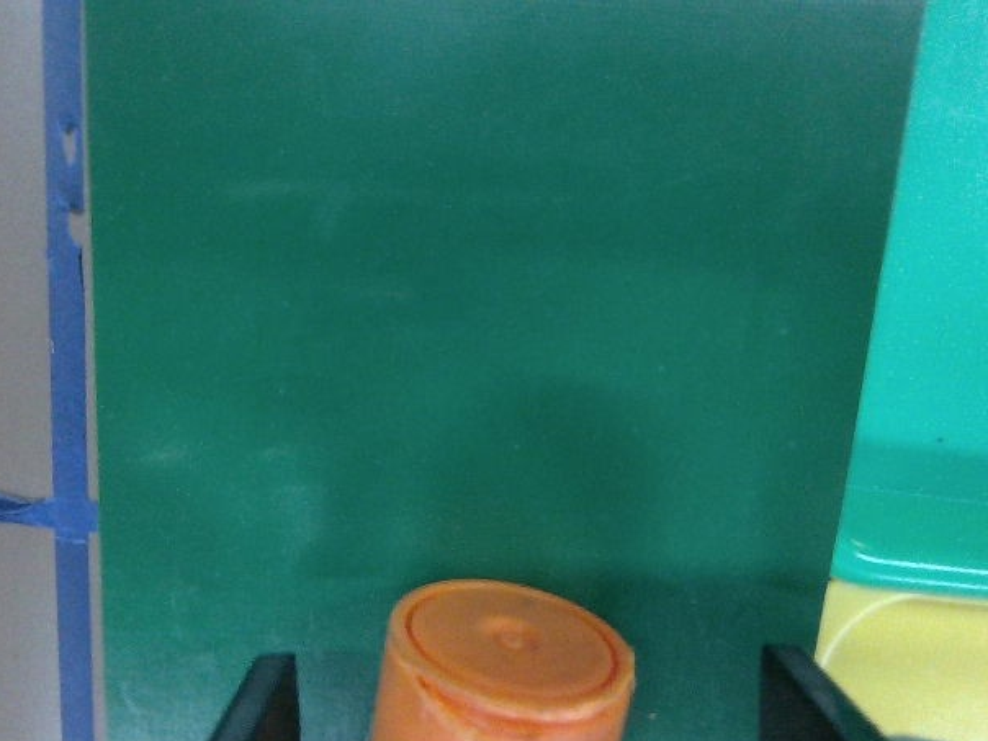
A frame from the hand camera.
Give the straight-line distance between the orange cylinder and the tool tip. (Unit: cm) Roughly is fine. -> The gap is 3 centimeters.
